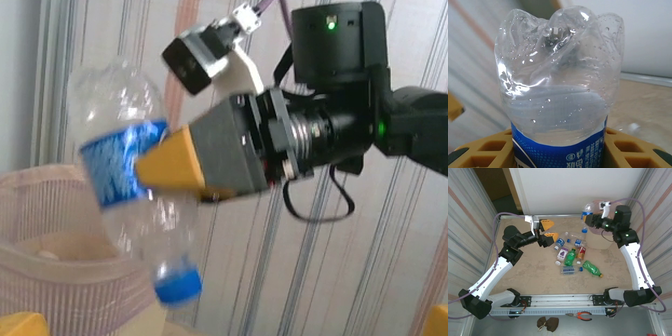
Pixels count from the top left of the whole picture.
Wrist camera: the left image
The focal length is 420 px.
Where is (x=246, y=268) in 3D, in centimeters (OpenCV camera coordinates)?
(4.3, 19.2, 80.0)

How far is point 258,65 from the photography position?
0.720 metres

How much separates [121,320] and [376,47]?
348 millimetres

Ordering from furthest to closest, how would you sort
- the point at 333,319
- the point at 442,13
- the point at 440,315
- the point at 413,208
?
the point at 333,319 → the point at 413,208 → the point at 442,13 → the point at 440,315

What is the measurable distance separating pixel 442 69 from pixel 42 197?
628mm

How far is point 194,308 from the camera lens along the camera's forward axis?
33.47 inches

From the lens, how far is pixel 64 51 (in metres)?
0.798

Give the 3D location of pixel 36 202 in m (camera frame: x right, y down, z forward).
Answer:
(-0.262, 0.048, 0.587)

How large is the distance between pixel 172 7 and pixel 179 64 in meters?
0.475

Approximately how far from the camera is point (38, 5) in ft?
2.688

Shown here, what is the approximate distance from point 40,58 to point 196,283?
68.2cm

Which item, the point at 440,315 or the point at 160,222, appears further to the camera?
the point at 160,222

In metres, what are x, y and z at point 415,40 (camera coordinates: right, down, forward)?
(0.297, -0.198, 0.649)

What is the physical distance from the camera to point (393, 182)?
69.8cm

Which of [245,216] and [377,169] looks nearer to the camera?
[377,169]

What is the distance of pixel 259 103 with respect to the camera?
0.897 ft

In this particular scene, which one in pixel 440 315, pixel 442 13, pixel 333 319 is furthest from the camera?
pixel 333 319

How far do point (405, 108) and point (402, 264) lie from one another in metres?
0.488

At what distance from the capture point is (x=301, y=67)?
32.9cm

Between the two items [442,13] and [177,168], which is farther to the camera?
[442,13]

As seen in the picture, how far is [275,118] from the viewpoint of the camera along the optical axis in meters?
0.271

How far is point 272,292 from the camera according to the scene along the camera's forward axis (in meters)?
0.796

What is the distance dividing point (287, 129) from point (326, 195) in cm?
48.4
